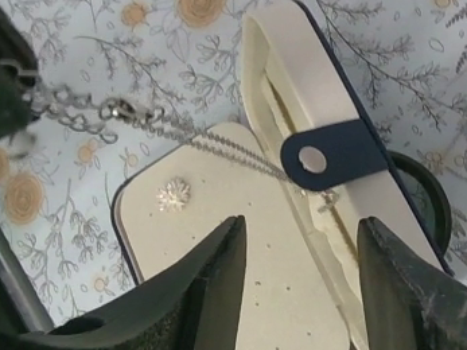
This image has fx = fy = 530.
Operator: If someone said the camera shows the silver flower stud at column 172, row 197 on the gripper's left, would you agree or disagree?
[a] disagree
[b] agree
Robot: b
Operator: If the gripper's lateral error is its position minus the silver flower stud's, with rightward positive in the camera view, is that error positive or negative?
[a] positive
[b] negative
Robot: a
